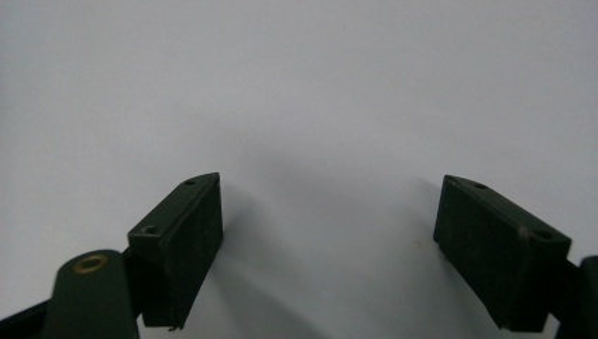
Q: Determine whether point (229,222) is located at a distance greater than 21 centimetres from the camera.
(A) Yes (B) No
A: B
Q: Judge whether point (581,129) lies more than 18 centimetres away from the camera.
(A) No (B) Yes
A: A
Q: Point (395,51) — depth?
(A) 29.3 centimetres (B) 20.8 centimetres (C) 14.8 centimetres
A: C
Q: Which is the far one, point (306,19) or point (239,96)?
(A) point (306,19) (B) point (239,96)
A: A
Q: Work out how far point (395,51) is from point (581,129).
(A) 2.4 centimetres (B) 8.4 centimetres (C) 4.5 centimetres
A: B
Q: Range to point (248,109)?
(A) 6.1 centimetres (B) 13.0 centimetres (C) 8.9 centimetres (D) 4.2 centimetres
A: B
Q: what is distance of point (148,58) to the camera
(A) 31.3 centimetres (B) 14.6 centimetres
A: B
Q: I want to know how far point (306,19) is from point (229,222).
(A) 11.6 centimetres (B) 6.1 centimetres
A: A
